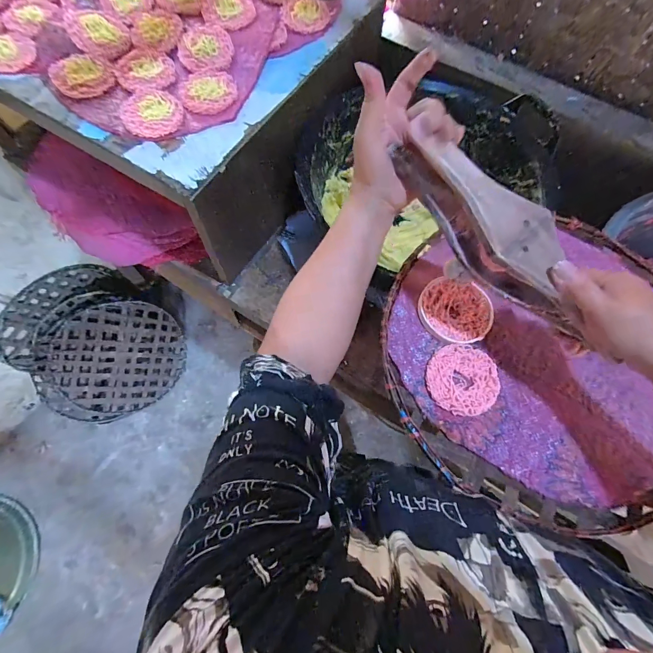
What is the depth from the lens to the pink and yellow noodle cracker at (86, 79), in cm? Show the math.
Edge pixels: (48, 76), (115, 76)
Actual span across the line of sight ≈ 9.4 cm
Span in pixels = 115 - 48 = 67 px
Focal length ≈ 340 px
Depth = focal length × actual span / span in pixels = 340 × 9.4 / 67 = 47.7 cm
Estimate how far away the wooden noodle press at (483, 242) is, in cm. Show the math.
Edge pixels: (394, 147), (580, 337)
Actual span across the line of sight ≈ 23.3 cm
Span in pixels = √((580 - 394)² + (337 - 147)²) = 266 px
Depth = focal length × actual span / span in pixels = 340 × 23.3 / 266 = 29.8 cm
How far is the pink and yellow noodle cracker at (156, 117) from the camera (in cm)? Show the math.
Edge pixels: (119, 114), (185, 114)
Actual span across the line of sight ≈ 8.9 cm
Span in pixels = 185 - 119 = 66 px
Depth = focal length × actual span / span in pixels = 340 × 8.9 / 66 = 45.8 cm
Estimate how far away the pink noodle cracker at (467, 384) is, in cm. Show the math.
Edge pixels: (424, 380), (499, 380)
Actual span across the line of sight ≈ 8.3 cm
Span in pixels = 499 - 424 = 75 px
Depth = focal length × actual span / span in pixels = 340 × 8.3 / 75 = 37.6 cm
